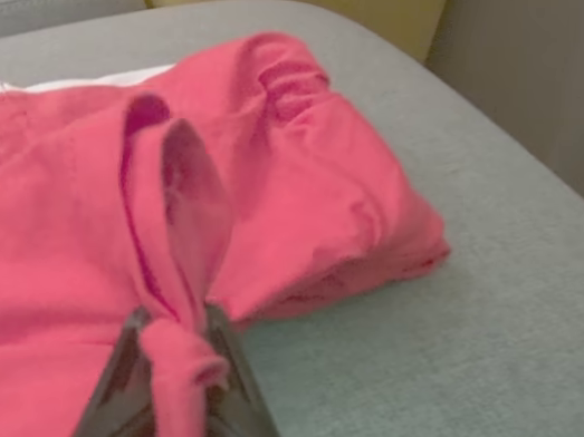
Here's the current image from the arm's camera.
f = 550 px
| the spot at 403,336 camera range | 21.5 centimetres |
| the spot at 488,135 or the spot at 386,244 farther away | the spot at 488,135 |
| lens-to-spot at 417,154 distance | 31.2 centimetres |
| distance between the spot at 386,244 and the spot at 507,367 | 6.8 centimetres |
| the spot at 374,404 vs the spot at 462,304 farther | the spot at 462,304 |
| viewer distance to the spot at 507,367 | 21.4 centimetres |
| estimated 3D distance, the spot at 403,336 to the spot at 488,135 | 16.7 centimetres |
